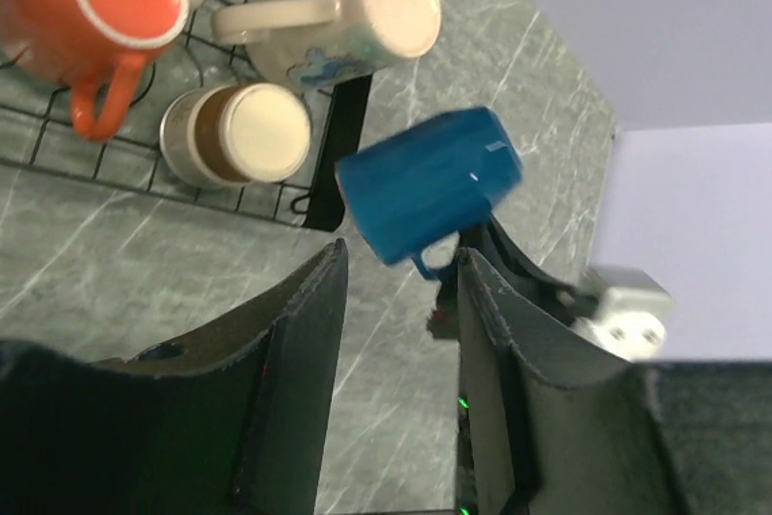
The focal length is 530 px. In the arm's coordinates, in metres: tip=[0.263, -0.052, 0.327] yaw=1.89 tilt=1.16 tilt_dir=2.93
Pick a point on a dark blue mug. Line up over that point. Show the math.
Dark blue mug: pixel (432, 182)
Where the gripper would land: (66, 225)
Error right in the picture ≈ 0.146 m
Error up in the picture ≈ 0.032 m
Picture right, in the arm's axes = (cos(yaw), sin(yaw)) = (cos(1.89), sin(1.89)) = (-0.314, 0.949)
Picture up, in the arm's axes = (-sin(yaw), cos(yaw)) = (-0.949, -0.314)
Move = error right × picture right + error up × picture up = 0.146 × (-0.314, 0.949) + 0.032 × (-0.949, -0.314) = (-0.076, 0.129) m
Goal = tip + move = (0.263, -0.052) + (-0.076, 0.129) = (0.187, 0.077) m
Distance to move = √((-0.076)² + 0.129²) = 0.150 m
Lined up already (within 0.02 m)? 0.150 ≥ 0.02, so no
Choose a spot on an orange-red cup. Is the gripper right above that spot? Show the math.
Orange-red cup: pixel (90, 6)
Where the gripper would land: (66, 225)
Error right in the picture ≈ -0.028 m (measured in the arm's xy plane; from this camera angle, the point appears right of the landing spot)
Error up in the picture ≈ 0.110 m
Picture right, in the arm's axes = (cos(yaw), sin(yaw)) = (cos(1.89), sin(1.89)) = (-0.314, 0.949)
Picture up, in the arm's axes = (-sin(yaw), cos(yaw)) = (-0.949, -0.314)
Move = error right × picture right + error up × picture up = -0.028 × (-0.314, 0.949) + 0.110 × (-0.949, -0.314) = (-0.096, -0.061) m
Goal = tip + move = (0.263, -0.052) + (-0.096, -0.061) = (0.167, -0.113) m
Distance to move = √((-0.096)² + (-0.061)²) = 0.114 m
Lined up (within 0.02 m)? 0.114 ≥ 0.02, so no
